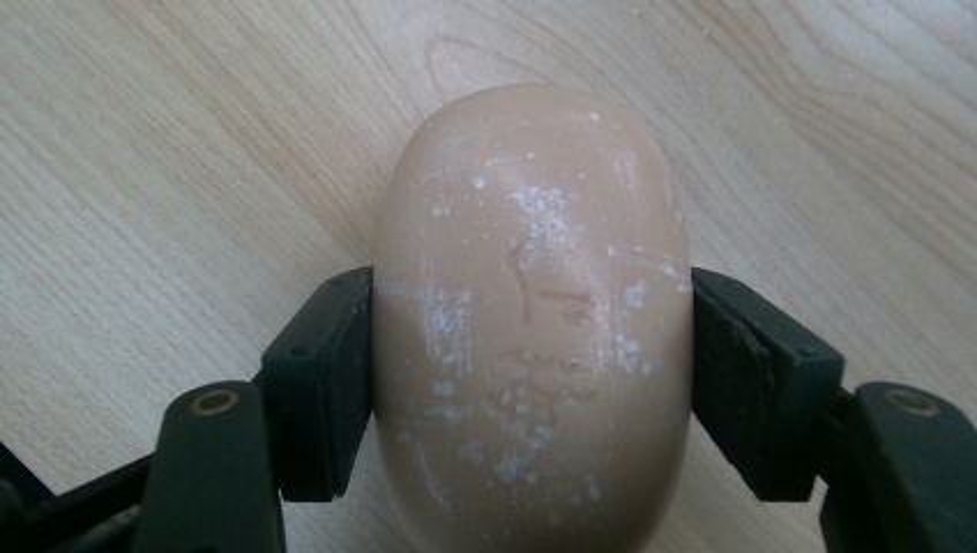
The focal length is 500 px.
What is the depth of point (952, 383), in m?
0.111
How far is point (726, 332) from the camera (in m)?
0.076
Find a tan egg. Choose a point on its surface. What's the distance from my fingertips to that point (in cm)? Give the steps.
Where the fingertips would meet: at (527, 305), depth: about 11.2 cm
Tan egg: at (533, 284), depth: about 6.9 cm
Forward = object depth - fingertip depth = 6.9 - 11.2 = -4.3 cm
Right of the fingertips: about -0.3 cm
Down from the fingertips: about -0.5 cm
Distance = sqrt(forward^2 + right^2 + down^2) = sqrt((-4.3)^2 + (-0.3)^2 + (-0.5)^2) = 4.3 cm
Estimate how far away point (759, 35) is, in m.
0.114
